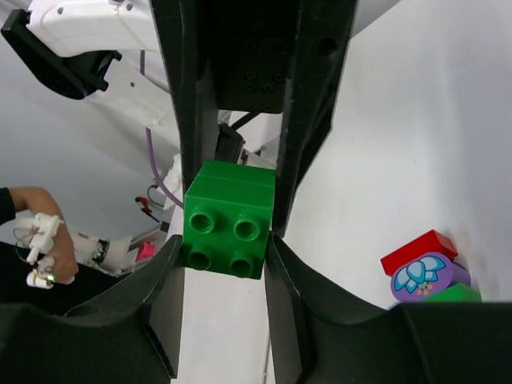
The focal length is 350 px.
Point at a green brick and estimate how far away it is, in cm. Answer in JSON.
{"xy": [228, 202], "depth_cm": 12.3}
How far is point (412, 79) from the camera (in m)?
0.48
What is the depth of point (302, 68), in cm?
13.8
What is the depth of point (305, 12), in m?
0.13
